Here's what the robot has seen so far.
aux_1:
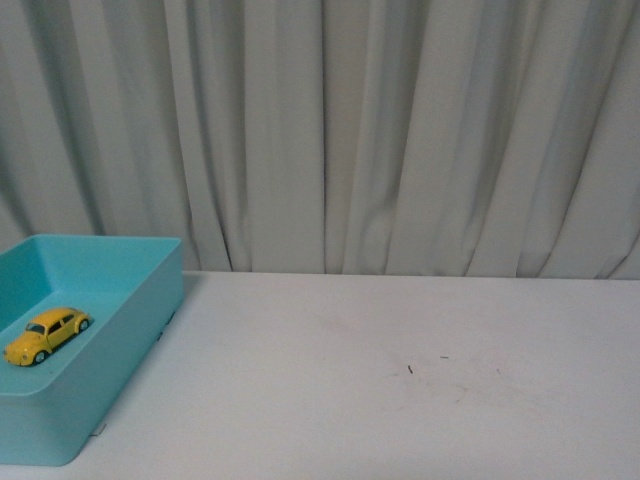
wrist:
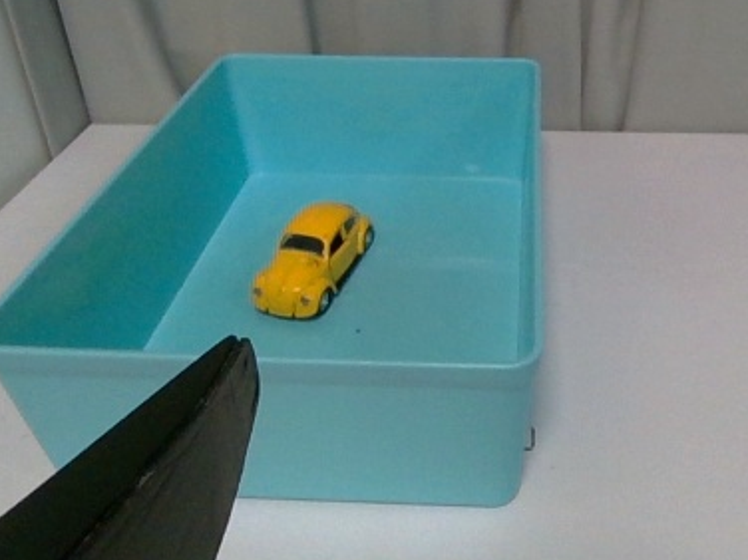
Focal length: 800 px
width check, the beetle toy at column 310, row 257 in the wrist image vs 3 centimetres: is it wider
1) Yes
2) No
1)
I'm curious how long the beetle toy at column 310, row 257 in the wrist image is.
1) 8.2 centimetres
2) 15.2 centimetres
1)
